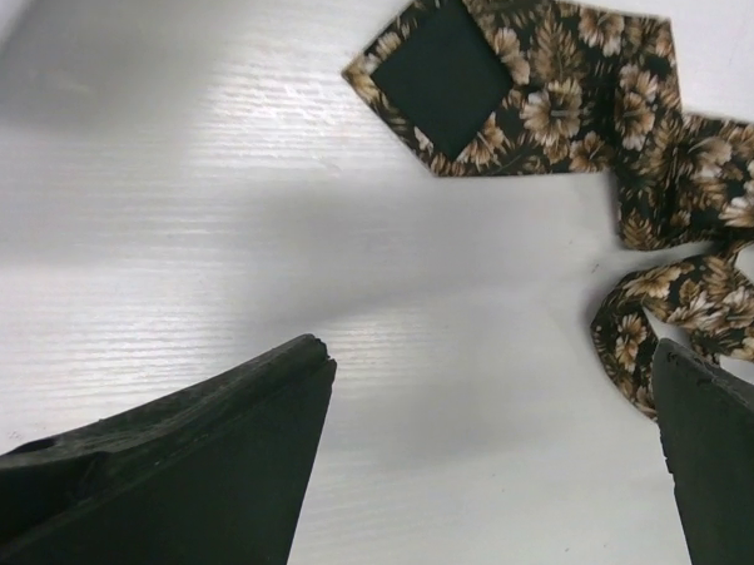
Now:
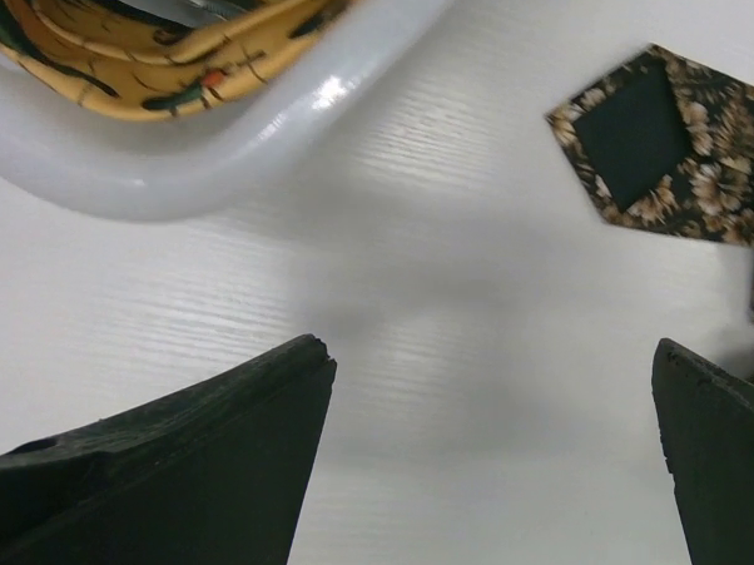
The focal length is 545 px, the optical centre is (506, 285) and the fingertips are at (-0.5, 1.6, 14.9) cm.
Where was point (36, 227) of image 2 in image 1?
out of view
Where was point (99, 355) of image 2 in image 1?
out of view
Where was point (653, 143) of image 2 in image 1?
[469, 81]
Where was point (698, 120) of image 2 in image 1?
[510, 48]
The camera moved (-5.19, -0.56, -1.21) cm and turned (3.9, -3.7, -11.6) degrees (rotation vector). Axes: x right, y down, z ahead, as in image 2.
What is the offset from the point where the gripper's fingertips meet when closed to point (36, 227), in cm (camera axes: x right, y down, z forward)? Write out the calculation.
In image 1: out of view, so can't triangulate
Depth by eye ≈ 19.5 cm
Right of the camera ≈ -17.0 cm
Down from the camera ≈ -2.1 cm
From the fingertips = (right, down, depth) − fingertips = (-17.0, -2.1, 19.5) − (-0.5, 1.6, 14.9) = (-16.5, -3.7, 4.6) cm
If I closed now, would that point be between the fingertips? no
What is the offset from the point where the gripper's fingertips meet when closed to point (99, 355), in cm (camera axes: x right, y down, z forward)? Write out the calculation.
In image 1: out of view, so can't triangulate
Depth by eye ≈ 20.8 cm
Right of the camera ≈ -15.7 cm
Down from the camera ≈ 2.7 cm
From the fingertips = (right, down, depth) − fingertips = (-15.7, 2.7, 20.8) − (-0.5, 1.6, 14.9) = (-15.2, 1.1, 5.9) cm
If I closed now, would that point be between the fingertips? no
